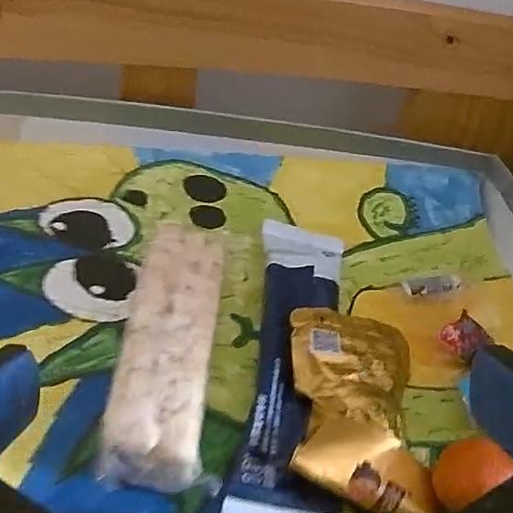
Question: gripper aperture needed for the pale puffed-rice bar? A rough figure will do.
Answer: About 33 mm.

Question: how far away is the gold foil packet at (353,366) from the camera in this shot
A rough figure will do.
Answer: About 281 mm.

